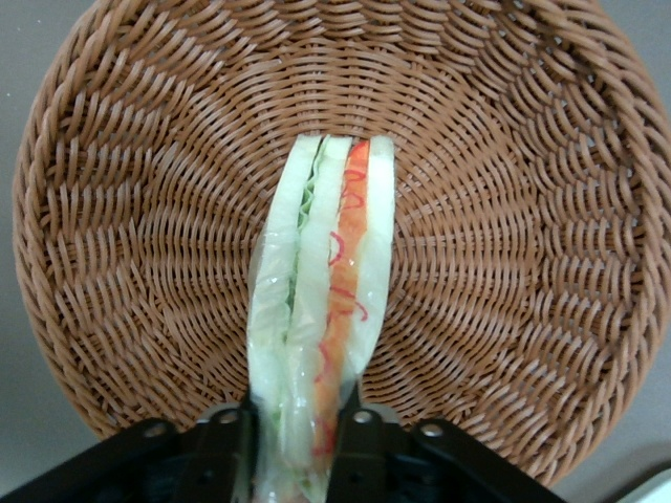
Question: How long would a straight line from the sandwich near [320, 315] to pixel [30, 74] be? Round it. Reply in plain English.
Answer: The straight-line distance between the sandwich near [320, 315] and pixel [30, 74] is 22 cm.

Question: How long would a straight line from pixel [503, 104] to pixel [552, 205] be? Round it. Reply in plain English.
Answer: The straight-line distance between pixel [503, 104] and pixel [552, 205] is 6 cm.

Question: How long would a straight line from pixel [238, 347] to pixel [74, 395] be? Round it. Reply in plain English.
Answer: The straight-line distance between pixel [238, 347] and pixel [74, 395] is 8 cm.

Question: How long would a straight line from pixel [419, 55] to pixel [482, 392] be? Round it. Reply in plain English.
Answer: The straight-line distance between pixel [419, 55] and pixel [482, 392] is 18 cm.

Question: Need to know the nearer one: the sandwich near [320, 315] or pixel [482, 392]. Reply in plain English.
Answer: Comparing the sandwich near [320, 315] with pixel [482, 392], the nearer to the camera is the sandwich near [320, 315].

